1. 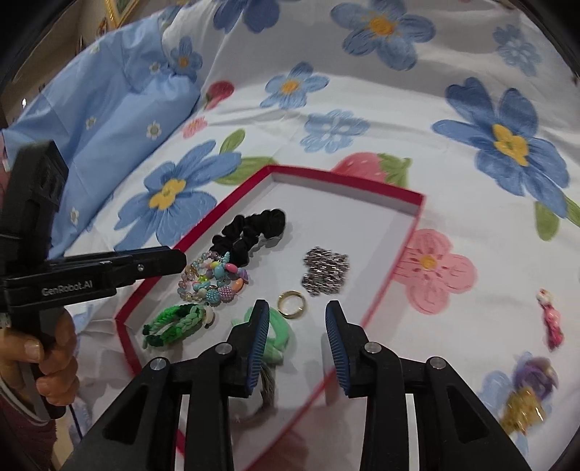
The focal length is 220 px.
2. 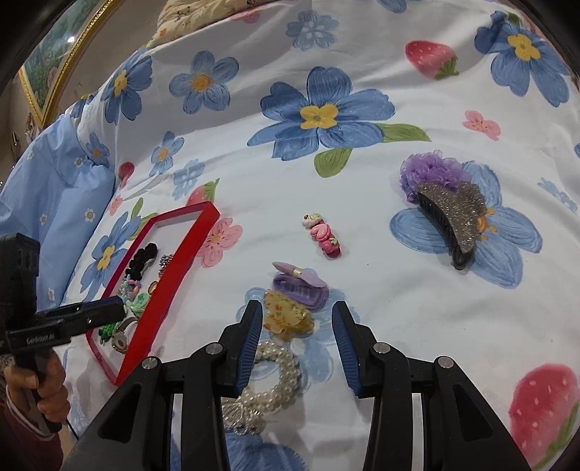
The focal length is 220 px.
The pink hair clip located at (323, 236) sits 0.21 m from the camera.
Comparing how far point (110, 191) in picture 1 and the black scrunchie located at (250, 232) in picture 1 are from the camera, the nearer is the black scrunchie located at (250, 232) in picture 1.
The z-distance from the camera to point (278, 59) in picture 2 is 0.35 m.
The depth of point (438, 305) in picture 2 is 0.14 m.
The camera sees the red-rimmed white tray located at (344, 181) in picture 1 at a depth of 0.24 m.
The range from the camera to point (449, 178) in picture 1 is 0.21 m.
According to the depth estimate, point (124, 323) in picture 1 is 0.19 m from the camera.
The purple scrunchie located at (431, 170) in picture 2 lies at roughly 0.19 m from the camera.
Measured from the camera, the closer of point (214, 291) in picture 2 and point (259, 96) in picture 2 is point (214, 291) in picture 2.
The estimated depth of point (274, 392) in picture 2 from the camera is 0.14 m.
